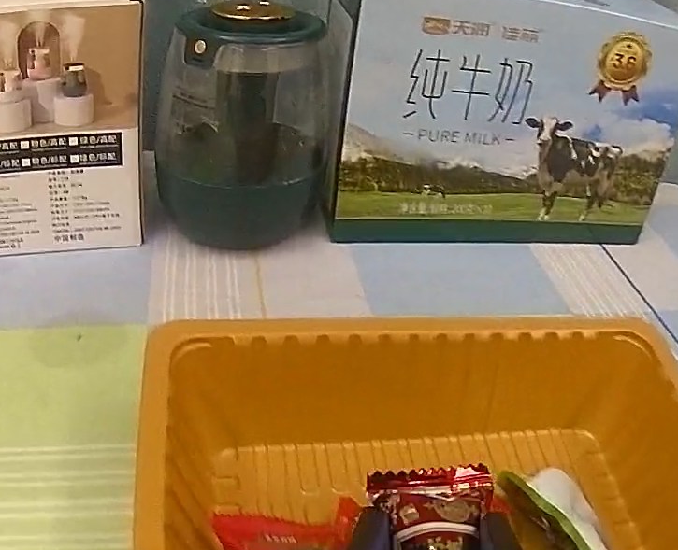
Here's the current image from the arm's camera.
Tell me whether the orange plastic tray near 401,382 is closer to the camera than the blue Pure Milk carton near 508,105. (Y/N)
Answer: Y.
Which has more distance from the camera: the dark green jar-like humidifier near 242,126 or pixel 514,390?
Answer: The dark green jar-like humidifier near 242,126.
Camera distance of the white product box near 50,111? Answer in inches. Roughly is fine. Write numbers in words.
Answer: Seventeen inches.
How far off is pixel 37,281 from whoever took this picture? Answer in inches. Roughly is fine. Write numbers in words.
Answer: Eighteen inches.
Looking at this photo, what's the depth of pixel 645,438? Answer in inches. Roughly is fine. Write numbers in words.
Answer: Thirteen inches.
